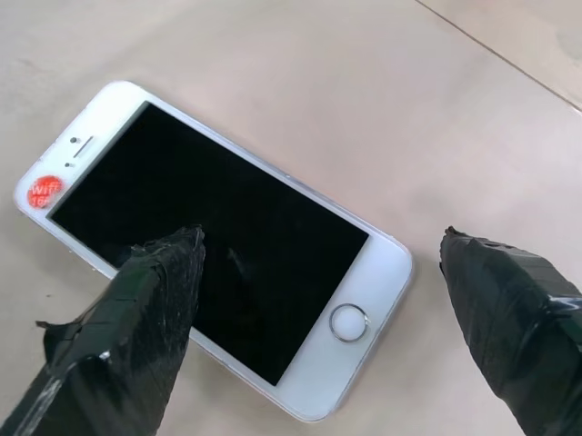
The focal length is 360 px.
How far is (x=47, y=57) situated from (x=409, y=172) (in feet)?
0.519

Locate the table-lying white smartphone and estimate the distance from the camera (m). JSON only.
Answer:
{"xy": [218, 254], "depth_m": 0.111}

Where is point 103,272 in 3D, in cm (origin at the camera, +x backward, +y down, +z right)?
(-11.6, 1.8, -5.9)

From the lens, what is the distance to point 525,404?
64 millimetres

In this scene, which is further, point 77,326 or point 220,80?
point 220,80

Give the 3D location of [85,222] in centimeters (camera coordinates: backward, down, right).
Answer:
(-12.1, 0.2, -6.8)

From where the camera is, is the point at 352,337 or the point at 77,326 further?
the point at 352,337

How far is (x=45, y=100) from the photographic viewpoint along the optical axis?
0.477 feet

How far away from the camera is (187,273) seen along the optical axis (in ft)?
0.277

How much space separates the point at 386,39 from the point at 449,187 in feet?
0.223

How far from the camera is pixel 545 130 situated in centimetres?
13.0

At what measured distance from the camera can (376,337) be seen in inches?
4.02

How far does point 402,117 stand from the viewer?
5.20 inches

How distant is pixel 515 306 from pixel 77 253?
12.3 centimetres

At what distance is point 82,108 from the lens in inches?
5.62

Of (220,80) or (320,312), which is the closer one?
(320,312)

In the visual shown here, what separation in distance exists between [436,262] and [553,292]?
52mm

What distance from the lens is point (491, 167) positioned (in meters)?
0.125
